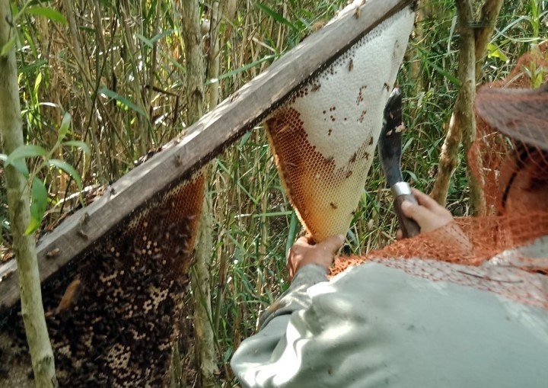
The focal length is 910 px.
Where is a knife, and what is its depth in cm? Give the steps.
Position in the image: (395, 161)
Edges: (392, 91), (406, 237)
Span in the image = sqrt((406 - 392)**2 + (237 - 91)**2) = 147 px
True span ~ 25.0 cm
Distance = focal length * true span / span in the image = 910 * 25.0 / 147 = 154.8 cm
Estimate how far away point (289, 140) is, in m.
1.453
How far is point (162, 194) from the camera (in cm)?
133.6
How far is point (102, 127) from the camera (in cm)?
167.6
